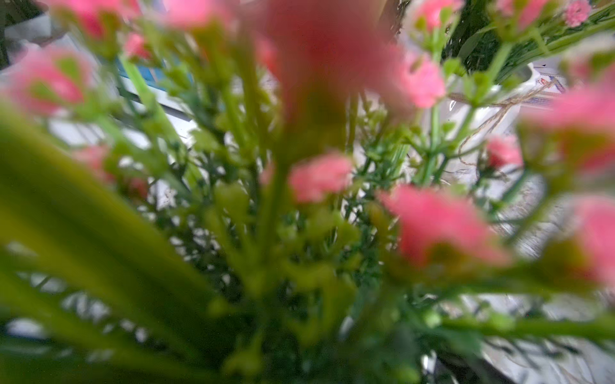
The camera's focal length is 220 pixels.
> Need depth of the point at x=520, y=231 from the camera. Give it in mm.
62
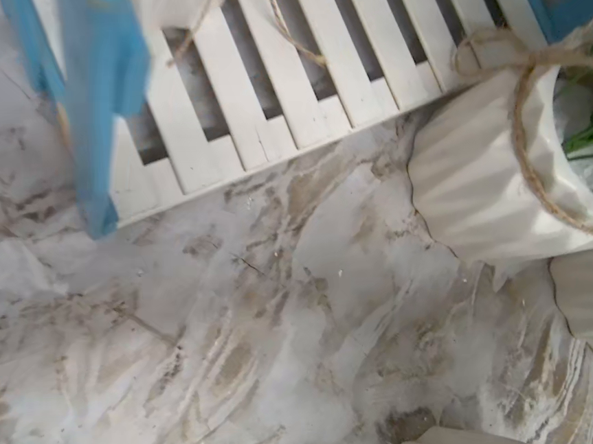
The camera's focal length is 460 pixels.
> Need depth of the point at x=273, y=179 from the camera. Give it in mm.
241
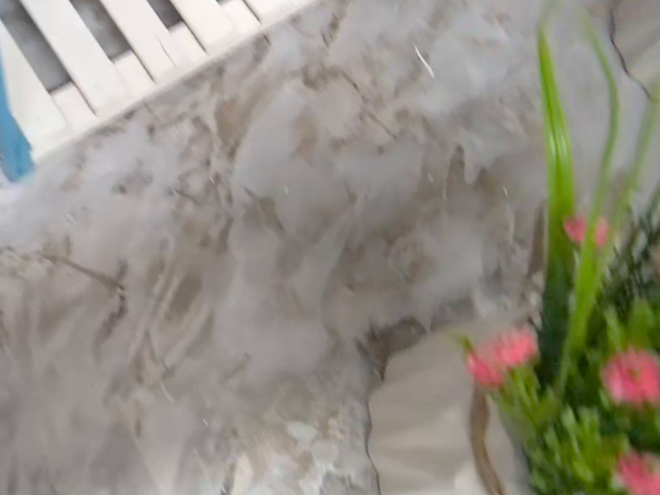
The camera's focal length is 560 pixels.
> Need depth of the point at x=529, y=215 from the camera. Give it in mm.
323
